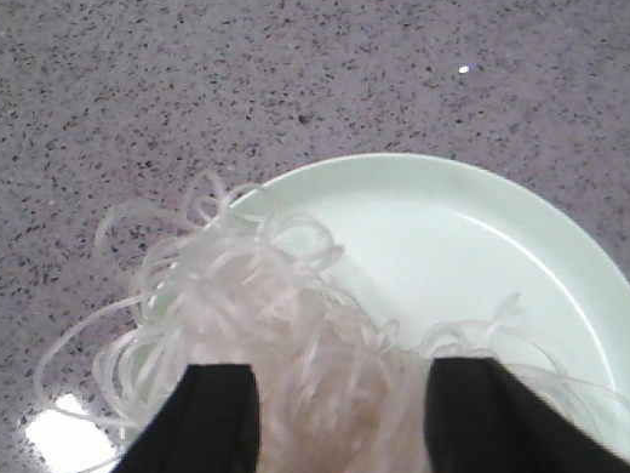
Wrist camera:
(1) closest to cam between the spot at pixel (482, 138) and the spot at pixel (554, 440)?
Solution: the spot at pixel (554, 440)
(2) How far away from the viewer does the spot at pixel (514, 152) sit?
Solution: ~26.0 cm
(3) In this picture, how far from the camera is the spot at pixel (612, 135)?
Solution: ~26.4 cm
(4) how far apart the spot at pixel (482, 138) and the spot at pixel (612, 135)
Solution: ~5.8 cm
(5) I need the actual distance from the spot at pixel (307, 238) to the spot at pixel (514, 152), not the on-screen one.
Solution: ~10.1 cm
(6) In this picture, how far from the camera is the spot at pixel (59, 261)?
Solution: ~23.8 cm
